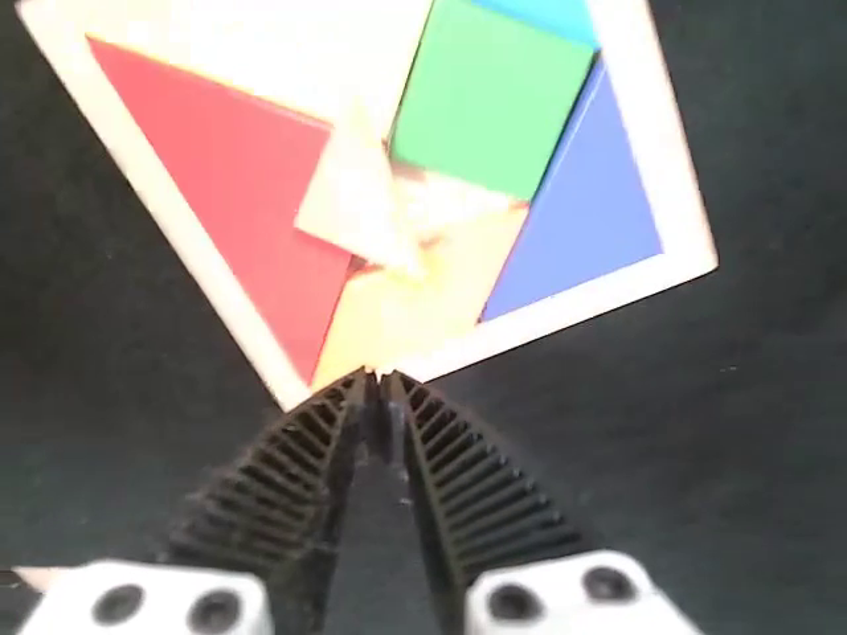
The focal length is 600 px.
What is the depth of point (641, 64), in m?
0.131
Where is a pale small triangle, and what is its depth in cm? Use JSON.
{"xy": [354, 200], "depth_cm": 14.2}
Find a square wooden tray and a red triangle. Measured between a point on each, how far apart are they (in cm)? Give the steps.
Square wooden tray: at (679, 159), depth ≈ 14.0 cm
Red triangle: at (225, 172), depth ≈ 14.3 cm
Gap in the image plane ≈ 10.6 cm
Depth gap = 14.3 − 14.0 = 0.3 cm
Total distance = √(gap in the image plane² + depth gap²) = √(10.6² + 0.3²) = 10.6 cm
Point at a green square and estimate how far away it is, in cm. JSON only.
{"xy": [498, 106], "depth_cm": 13.3}
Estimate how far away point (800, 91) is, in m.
0.140
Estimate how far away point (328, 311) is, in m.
0.158
